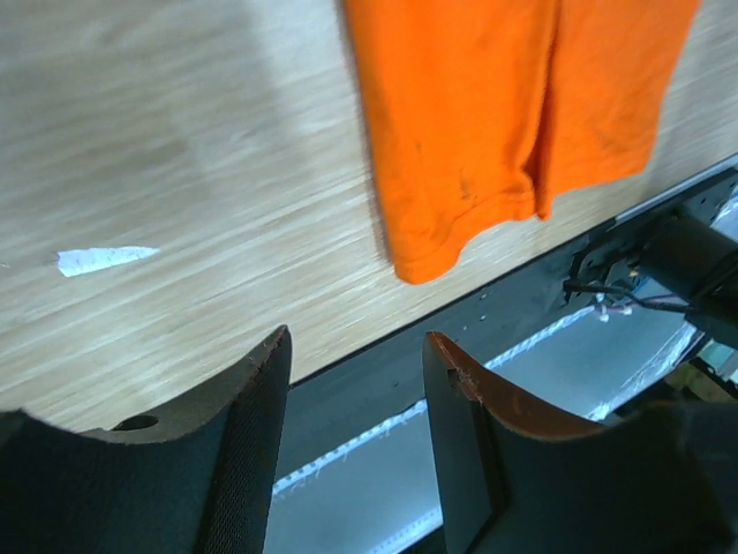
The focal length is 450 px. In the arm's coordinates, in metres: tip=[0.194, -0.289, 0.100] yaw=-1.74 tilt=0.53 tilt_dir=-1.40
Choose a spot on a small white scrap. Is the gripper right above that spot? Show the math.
Small white scrap: pixel (75, 262)
Spot straight below the gripper: (270, 213)
Offset right in the picture ≈ -0.080 m
Offset up in the picture ≈ 0.000 m
Picture right, in the arm's axes = (cos(yaw), sin(yaw)) = (cos(-1.74), sin(-1.74)) = (-0.168, -0.986)
Picture up, in the arm's axes = (-sin(yaw), cos(yaw)) = (0.986, -0.168)
Move = offset right · picture right + offset up · picture up = -0.080 · (-0.168, -0.986) + 0.000 · (0.986, -0.168) = (0.013, 0.079) m
New position = tip + move = (0.194, -0.289) + (0.013, 0.079) = (0.207, -0.210) m
Distance to move = √(0.013² + 0.079²) = 0.080 m
Lined up (within 0.02 m)? 0.080 ≥ 0.02, so no
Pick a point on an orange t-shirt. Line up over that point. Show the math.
Orange t-shirt: pixel (505, 104)
Spot straight below the gripper: (270, 213)
Offset right in the picture ≈ 0.124 m
Offset up in the picture ≈ 0.030 m
Picture right, in the arm's axes = (cos(yaw), sin(yaw)) = (cos(-1.74), sin(-1.74)) = (-0.168, -0.986)
Picture up, in the arm's axes = (-sin(yaw), cos(yaw)) = (0.986, -0.168)
Move = offset right · picture right + offset up · picture up = 0.124 · (-0.168, -0.986) + 0.030 · (0.986, -0.168) = (0.009, -0.127) m
New position = tip + move = (0.194, -0.289) + (0.009, -0.127) = (0.203, -0.416) m
Distance to move = √(0.009² + (-0.127)²) = 0.127 m
Already lined up (within 0.02 m)? 0.127 ≥ 0.02, so no
